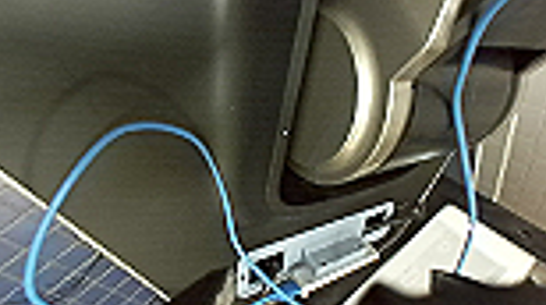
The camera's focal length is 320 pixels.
**Question:** How far off is the spot at pixel [370, 23] from the dark robot casing at [136, 72] (cm)? Answer in JSON.
**Answer:** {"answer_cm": 12.9}

**Question:** Report the depth value at the spot at pixel [537, 214]. Report lengths in cm. Answer in JSON.
**Answer:** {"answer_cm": 134.4}

**Question:** Tell me whether the dark robot casing at [136, 72] is closer to the camera than the spot at pixel [335, 242]. Answer in JSON.
**Answer:** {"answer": true}

**Question:** Is the distance from the camera to the spot at pixel [437, 193] smaller than the distance from the camera to the spot at pixel [370, 23]? Answer in JSON.
**Answer:** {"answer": false}

**Question:** Estimate the distance that separates the spot at pixel [437, 193] and the spot at pixel [267, 232]. Report lengths in cm. Answer in JSON.
**Answer:** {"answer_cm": 72.5}

**Question:** Find the depth of the spot at pixel [544, 111]. Report lengths in cm. Answer in JSON.
**Answer:** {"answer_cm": 104.1}

**Question:** Estimate the camera's range to the spot at pixel [267, 232]. Report lengths in cm. Answer in JSON.
**Answer:** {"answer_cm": 28.4}

